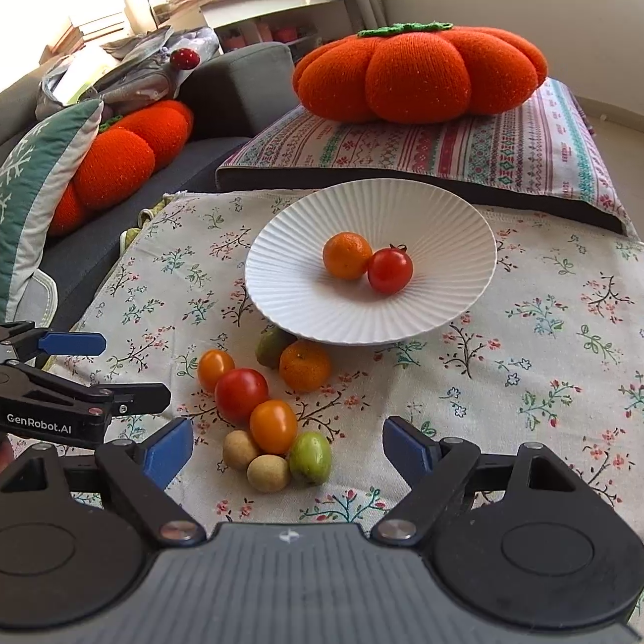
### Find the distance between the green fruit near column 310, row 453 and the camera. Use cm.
21.8 centimetres

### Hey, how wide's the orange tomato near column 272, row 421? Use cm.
3.2 centimetres

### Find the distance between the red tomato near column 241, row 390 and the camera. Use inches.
10.2 inches

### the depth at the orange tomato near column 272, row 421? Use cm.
23.8 centimetres

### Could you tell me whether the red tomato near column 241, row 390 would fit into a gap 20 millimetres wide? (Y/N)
N

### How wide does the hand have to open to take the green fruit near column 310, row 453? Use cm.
2.6 centimetres

